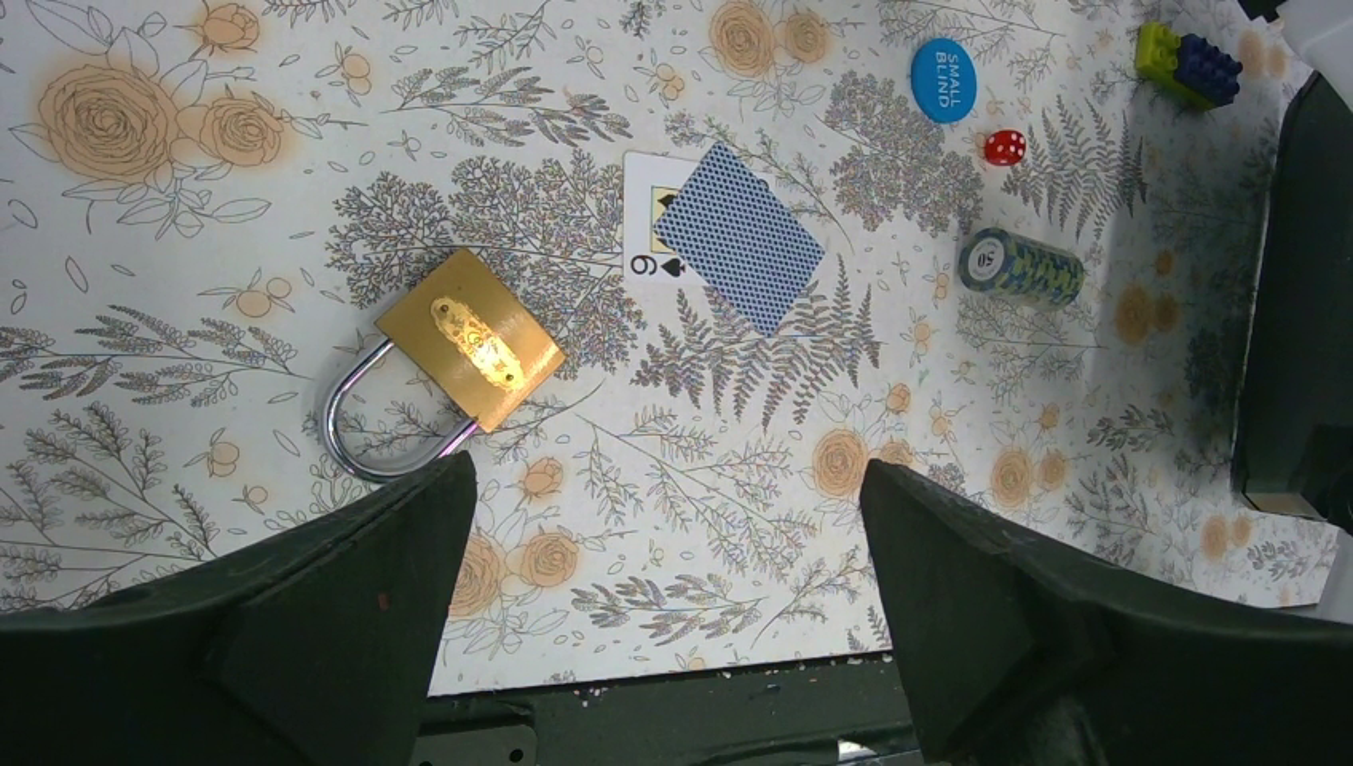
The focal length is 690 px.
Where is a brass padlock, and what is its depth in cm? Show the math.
Pixel: (463, 326)
Edge pixels: (339, 464), (516, 299)
Apparent span = √((516 - 339)² + (464 - 299)²) = 242 px
Actual span ≈ 9.9 cm
Distance = focal length × actual span / apparent span = 690 × 9.9 / 242 = 28.2 cm
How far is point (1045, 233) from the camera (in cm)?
46.6
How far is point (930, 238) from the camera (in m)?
0.420
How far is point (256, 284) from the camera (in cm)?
27.0
